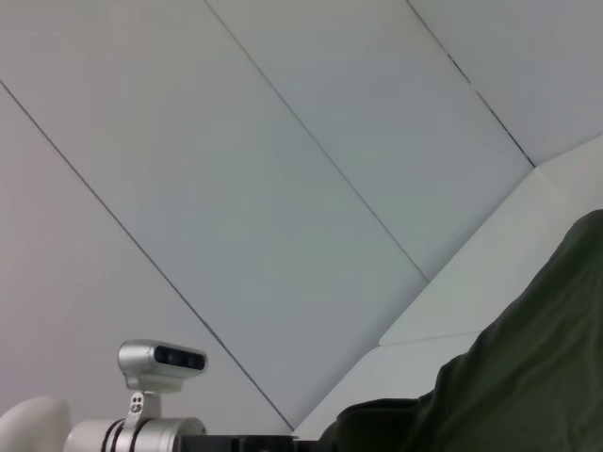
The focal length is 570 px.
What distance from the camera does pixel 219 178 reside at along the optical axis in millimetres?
1002

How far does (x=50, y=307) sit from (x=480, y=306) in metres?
0.629

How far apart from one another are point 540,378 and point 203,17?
0.832 m

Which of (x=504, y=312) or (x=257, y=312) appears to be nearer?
(x=504, y=312)

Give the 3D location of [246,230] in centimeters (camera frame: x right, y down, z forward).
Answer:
(-10.7, 0.2, 100.3)

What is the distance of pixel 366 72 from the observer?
1164mm

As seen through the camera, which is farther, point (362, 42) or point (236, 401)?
point (362, 42)

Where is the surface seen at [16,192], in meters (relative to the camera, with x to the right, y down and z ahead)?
(-0.439, -0.055, 0.871)

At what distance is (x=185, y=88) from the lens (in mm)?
1008

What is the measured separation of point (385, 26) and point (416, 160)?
289 millimetres

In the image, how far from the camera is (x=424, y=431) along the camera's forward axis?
59.0 centimetres

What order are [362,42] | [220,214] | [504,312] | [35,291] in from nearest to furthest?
[504,312] → [35,291] → [220,214] → [362,42]

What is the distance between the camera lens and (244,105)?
104.7 cm

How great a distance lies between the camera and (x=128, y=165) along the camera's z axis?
0.945 metres

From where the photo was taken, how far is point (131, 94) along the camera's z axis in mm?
967

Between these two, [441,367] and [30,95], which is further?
[30,95]

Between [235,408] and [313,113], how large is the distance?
557 millimetres

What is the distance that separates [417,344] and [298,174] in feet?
1.270

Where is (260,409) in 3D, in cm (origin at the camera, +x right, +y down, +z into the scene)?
(-7.6, 29.5, 94.0)

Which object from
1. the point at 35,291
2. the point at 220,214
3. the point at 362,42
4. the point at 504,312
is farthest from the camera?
the point at 362,42

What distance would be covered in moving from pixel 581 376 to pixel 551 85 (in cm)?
78.1

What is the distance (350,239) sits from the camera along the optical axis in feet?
3.541

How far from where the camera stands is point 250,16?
1.082 meters
